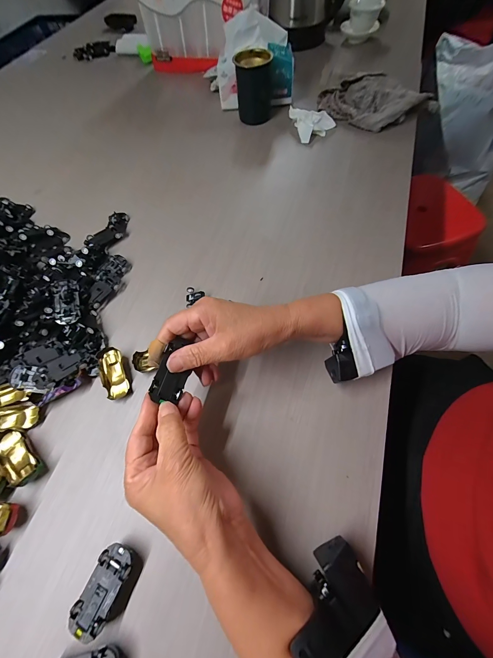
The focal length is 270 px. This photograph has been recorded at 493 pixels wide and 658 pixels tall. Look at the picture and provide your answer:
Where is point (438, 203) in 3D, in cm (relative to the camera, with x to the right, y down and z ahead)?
(57.0, -37.3, 79.8)

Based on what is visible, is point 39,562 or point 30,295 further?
point 30,295

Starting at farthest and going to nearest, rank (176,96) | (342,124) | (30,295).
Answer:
1. (176,96)
2. (342,124)
3. (30,295)

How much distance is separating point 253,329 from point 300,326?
5.1 centimetres

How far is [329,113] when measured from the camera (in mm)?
546

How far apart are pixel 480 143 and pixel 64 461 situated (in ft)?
4.38

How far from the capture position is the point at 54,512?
28.8 cm

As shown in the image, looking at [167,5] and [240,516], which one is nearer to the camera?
[240,516]

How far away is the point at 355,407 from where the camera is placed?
0.31m

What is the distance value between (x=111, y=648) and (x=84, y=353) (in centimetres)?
28.3

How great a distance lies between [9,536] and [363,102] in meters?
0.85

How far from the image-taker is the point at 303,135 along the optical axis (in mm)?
537

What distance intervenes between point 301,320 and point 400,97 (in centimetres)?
55.9

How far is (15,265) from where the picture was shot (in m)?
0.39

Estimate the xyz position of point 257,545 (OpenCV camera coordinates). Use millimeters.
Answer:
(9, 173, 215)

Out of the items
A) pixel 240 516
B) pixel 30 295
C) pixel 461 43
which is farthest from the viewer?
pixel 461 43

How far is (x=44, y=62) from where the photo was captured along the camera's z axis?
863 millimetres

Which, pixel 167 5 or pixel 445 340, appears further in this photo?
pixel 167 5

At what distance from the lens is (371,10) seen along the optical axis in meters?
0.65

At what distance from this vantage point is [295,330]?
0.27 meters

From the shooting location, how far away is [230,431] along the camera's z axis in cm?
30.7

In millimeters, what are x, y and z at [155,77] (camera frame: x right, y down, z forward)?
(-211, -583, 625)

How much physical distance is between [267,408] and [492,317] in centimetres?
26.0
